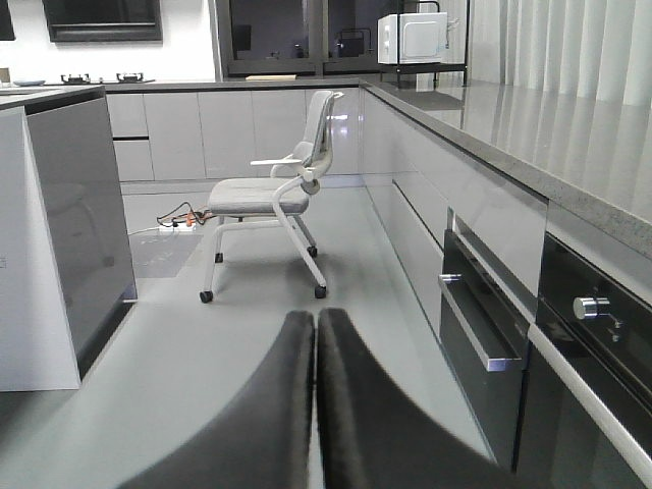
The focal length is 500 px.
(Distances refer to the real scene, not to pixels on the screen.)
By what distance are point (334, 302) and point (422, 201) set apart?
631 millimetres

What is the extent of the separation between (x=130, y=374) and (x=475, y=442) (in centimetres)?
109.9

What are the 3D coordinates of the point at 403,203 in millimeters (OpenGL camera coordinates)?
(395, 78, -2217)

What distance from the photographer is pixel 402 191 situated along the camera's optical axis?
218.5 cm

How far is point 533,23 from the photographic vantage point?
2233 mm

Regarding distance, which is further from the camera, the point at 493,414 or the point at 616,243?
the point at 493,414

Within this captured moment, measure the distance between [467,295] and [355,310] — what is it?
2.660ft

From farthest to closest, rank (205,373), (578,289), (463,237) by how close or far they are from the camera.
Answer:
(205,373) > (463,237) > (578,289)

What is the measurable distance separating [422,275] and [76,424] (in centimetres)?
125.4

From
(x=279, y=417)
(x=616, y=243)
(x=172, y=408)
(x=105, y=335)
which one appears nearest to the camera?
(x=279, y=417)

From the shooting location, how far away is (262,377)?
0.284 ft

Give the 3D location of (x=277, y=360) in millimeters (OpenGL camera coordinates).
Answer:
(-7, -25, -92)

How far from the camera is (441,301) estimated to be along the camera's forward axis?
1.626 metres

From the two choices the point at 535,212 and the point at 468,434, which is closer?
the point at 535,212

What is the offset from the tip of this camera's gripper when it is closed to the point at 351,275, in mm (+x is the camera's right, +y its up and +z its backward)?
(182, -233, -2305)

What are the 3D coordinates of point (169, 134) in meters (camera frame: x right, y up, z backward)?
(-1.121, 0.667, -3.929)

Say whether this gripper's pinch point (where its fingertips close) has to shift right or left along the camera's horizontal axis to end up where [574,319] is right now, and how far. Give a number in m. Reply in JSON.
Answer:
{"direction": "right", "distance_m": 0.392}

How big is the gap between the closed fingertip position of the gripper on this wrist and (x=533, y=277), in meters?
0.877

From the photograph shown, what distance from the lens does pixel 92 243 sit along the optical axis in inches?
71.37

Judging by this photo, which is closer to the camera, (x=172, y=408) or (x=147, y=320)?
(x=172, y=408)

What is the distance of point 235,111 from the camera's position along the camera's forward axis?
3.861 meters

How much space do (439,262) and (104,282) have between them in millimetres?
1231

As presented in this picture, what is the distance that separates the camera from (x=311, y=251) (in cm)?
265.6

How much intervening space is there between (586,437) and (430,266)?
1052 millimetres

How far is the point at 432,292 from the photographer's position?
70.34 inches

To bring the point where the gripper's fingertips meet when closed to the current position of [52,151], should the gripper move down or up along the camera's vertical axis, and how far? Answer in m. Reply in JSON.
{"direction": "up", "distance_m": 0.241}

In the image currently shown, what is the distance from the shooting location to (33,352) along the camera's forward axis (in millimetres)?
1608
